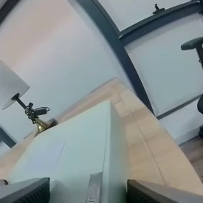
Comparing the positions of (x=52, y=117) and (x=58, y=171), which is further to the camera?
(x=52, y=117)

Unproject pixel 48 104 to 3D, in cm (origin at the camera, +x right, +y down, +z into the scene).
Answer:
(-49.6, 1.5, 98.7)

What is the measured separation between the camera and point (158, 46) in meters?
0.82

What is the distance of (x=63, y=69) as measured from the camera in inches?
34.83

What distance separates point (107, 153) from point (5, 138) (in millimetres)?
1632

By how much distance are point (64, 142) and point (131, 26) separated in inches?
35.86

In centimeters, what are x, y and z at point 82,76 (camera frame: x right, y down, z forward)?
(-14.6, -20.5, 90.8)

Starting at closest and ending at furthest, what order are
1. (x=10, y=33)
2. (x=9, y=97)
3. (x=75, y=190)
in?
(x=75, y=190)
(x=9, y=97)
(x=10, y=33)

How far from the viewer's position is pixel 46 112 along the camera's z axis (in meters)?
0.44

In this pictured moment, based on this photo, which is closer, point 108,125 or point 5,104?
point 108,125

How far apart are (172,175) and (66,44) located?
3.124ft

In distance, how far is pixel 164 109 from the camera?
1026mm

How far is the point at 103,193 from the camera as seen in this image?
58 mm

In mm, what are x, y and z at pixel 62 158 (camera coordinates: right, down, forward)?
(-41, 59, 103)

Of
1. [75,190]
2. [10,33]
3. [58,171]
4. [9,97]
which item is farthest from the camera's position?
[10,33]

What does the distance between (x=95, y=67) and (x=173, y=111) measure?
83.6 cm

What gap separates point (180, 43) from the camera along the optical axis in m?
0.81

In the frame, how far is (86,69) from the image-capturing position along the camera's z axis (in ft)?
2.92

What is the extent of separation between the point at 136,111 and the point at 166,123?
92.1cm

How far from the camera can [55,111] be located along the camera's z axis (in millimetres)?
1016

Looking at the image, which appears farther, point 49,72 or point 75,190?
point 49,72

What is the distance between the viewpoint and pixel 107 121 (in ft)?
0.39

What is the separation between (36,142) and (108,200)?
0.16 m
